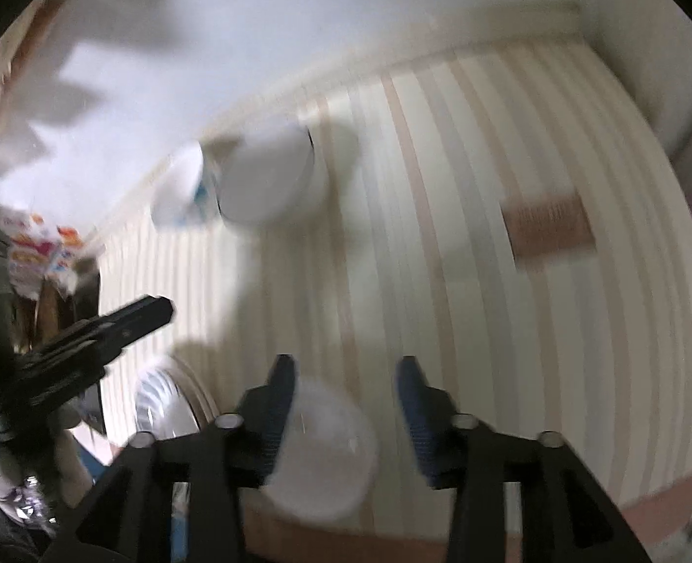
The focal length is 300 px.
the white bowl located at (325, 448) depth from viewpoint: 25.0 centimeters
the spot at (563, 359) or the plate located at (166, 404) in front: the spot at (563, 359)
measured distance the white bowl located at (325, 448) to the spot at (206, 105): 41.7 centimeters
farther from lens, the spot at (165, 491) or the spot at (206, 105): the spot at (206, 105)
